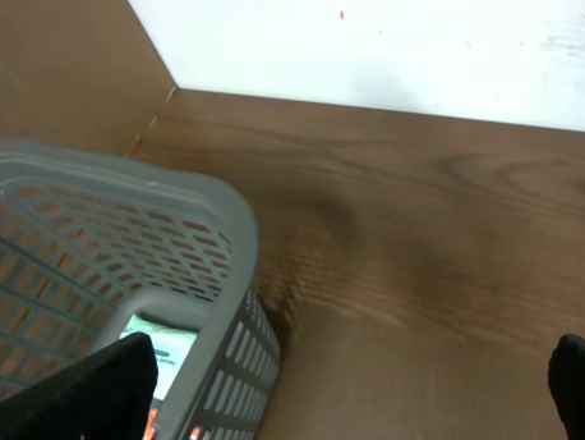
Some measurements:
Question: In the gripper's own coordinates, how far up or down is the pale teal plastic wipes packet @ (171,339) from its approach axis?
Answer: down 27.3 cm

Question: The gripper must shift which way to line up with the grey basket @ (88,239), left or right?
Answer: left

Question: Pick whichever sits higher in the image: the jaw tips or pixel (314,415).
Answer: the jaw tips

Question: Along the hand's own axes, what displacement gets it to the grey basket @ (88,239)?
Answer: left 27.3 cm, then down 14.6 cm, then forward 30.2 cm

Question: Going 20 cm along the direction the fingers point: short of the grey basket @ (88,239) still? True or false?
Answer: true

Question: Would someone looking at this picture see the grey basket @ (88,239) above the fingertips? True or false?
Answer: true

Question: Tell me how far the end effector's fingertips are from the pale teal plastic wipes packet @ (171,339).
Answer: 44.9 cm

